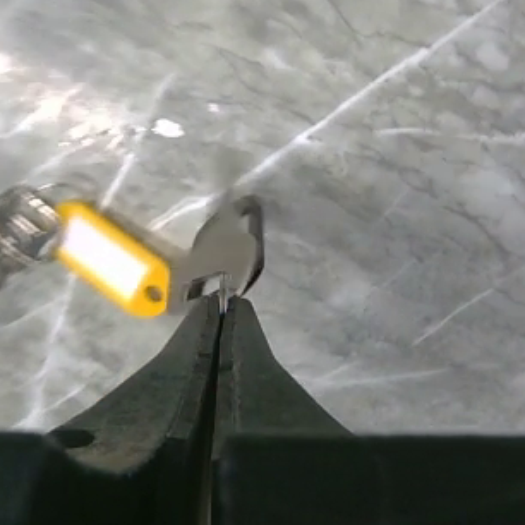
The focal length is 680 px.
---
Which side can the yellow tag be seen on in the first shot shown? left
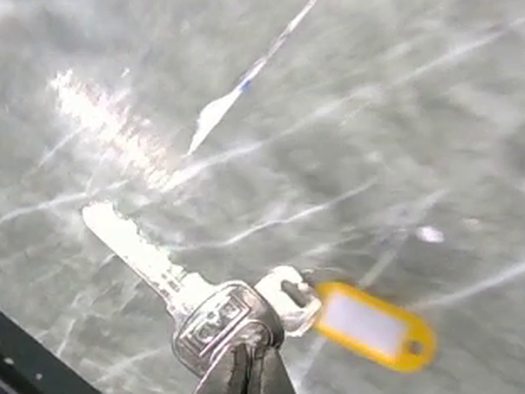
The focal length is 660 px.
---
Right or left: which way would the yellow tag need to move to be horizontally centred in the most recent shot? left
